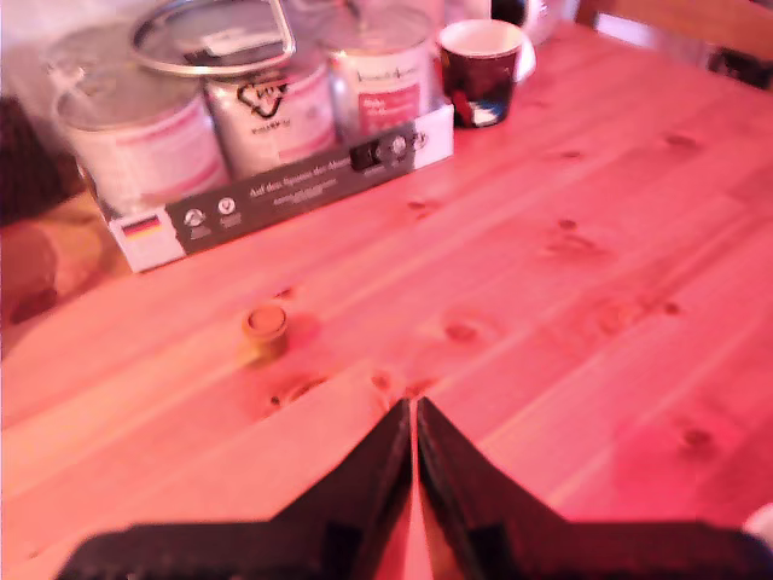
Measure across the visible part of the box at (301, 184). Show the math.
Real size ≈ 30.4 cm
Endpoints: (112, 235), (452, 144)
Apparent size = sqrt((452 - 112)^2 + (235 - 144)^2) = 352 px
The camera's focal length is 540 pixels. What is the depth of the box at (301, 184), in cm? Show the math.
Distance from the camera = focal length * real size / apparent size = 540 * 30.4 / 352 = 46.6 cm
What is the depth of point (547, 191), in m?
0.487
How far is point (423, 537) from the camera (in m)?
0.286
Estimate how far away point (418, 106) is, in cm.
47.7
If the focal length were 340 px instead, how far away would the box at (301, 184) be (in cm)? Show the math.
Distance from the camera = focal length * real size / apparent size = 340 * 30.4 / 352 = 29.4 cm
